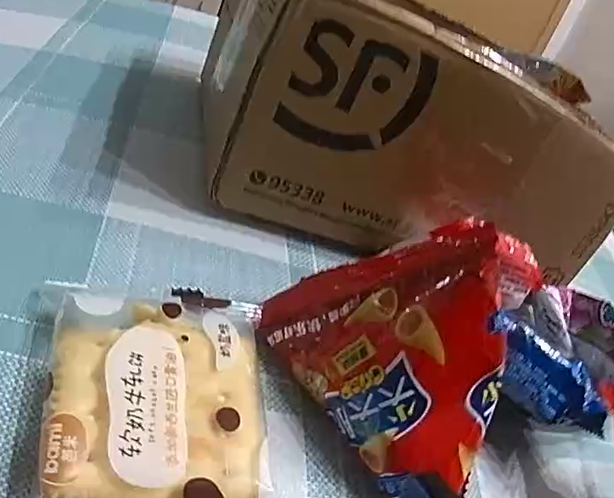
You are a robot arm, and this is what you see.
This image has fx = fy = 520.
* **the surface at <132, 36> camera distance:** 0.41 meters
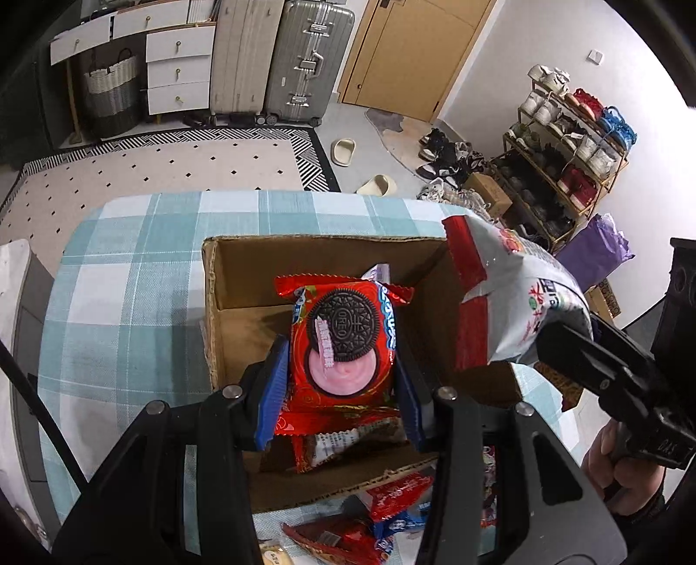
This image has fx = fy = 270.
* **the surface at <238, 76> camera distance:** 1.16 meters
